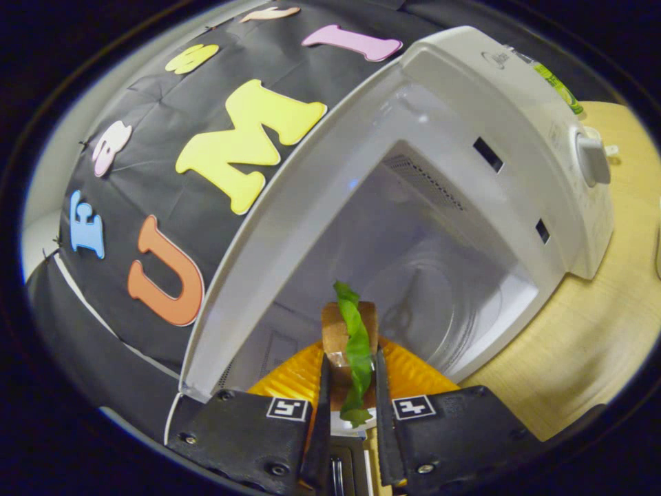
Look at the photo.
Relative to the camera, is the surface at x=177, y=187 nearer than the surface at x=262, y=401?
no
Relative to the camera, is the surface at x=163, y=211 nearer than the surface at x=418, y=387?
no
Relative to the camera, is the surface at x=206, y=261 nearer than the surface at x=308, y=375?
no
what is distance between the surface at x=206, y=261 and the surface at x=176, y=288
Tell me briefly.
Taking depth into account, the surface at x=206, y=261 and the surface at x=176, y=288 are 0.15 m apart.
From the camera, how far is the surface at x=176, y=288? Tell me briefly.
The camera sees the surface at x=176, y=288 at a depth of 0.49 m.
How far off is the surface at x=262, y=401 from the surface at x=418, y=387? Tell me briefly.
Going straight from the surface at x=418, y=387 to the surface at x=262, y=401 covers 0.07 m.
